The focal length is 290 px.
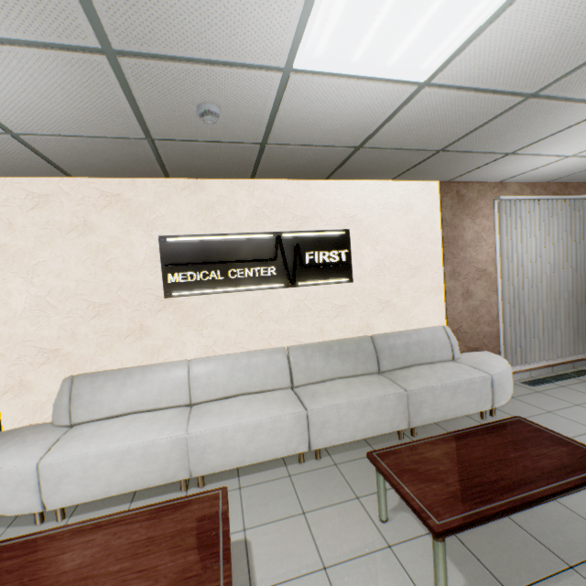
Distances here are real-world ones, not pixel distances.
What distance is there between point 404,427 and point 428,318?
5.86 ft

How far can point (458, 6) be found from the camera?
1.48 metres

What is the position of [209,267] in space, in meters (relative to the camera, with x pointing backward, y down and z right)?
(-3.63, -0.31, -1.04)

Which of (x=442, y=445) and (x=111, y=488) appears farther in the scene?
(x=111, y=488)

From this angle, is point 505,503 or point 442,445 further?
point 442,445

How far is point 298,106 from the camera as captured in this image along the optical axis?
2.23 m

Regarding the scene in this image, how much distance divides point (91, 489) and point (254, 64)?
3.59 metres

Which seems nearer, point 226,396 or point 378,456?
point 378,456

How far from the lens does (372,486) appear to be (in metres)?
2.73

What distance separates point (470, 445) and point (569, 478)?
588 mm

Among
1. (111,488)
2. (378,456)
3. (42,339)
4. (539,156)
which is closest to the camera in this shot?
(378,456)

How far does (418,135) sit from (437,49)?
3.88 feet

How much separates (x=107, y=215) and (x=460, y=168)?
14.7ft

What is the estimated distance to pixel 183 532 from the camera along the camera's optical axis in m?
1.74

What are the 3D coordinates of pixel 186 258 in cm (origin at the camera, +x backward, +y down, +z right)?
(-356, -42, -130)

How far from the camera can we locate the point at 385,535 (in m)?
2.22

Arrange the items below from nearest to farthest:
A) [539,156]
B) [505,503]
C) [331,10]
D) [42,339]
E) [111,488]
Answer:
[331,10]
[505,503]
[111,488]
[42,339]
[539,156]

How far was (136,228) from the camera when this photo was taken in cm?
346

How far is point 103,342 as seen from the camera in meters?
3.41

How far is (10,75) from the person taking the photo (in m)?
1.71

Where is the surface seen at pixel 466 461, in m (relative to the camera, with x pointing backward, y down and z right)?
(-2.17, 1.25, 1.29)

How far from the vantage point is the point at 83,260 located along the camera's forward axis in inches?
131

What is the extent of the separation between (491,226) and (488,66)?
343 centimetres
